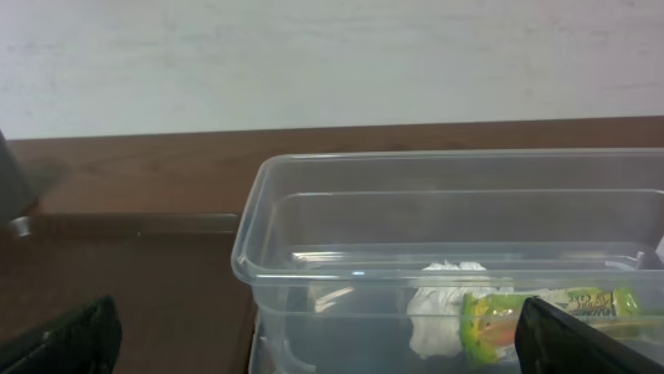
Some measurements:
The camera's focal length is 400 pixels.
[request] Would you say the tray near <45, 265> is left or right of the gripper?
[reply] Confirmed: left.
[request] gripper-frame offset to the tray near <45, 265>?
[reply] Move the gripper 10.1 inches left, 6.1 inches down and 9.4 inches forward.
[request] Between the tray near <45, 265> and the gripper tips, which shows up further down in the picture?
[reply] In the picture, the gripper tips appear further down.
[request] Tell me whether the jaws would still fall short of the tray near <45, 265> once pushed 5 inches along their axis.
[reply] yep
